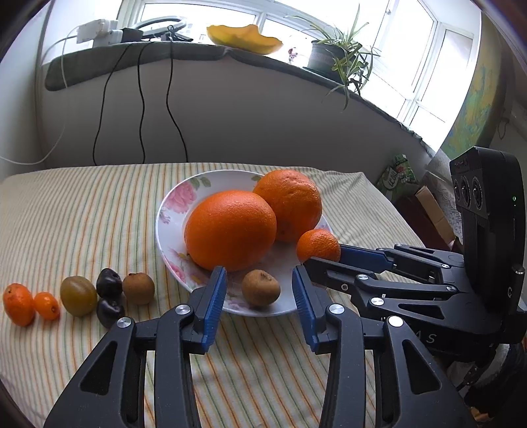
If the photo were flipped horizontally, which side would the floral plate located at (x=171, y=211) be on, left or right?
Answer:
Right
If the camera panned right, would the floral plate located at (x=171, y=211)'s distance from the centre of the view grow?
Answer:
Yes
